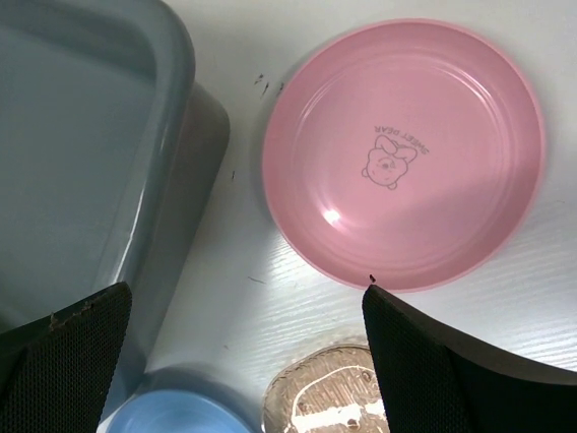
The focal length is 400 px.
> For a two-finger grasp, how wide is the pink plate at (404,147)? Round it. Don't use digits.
Twenty centimetres.
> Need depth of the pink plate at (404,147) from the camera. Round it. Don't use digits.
Thirty-one centimetres.
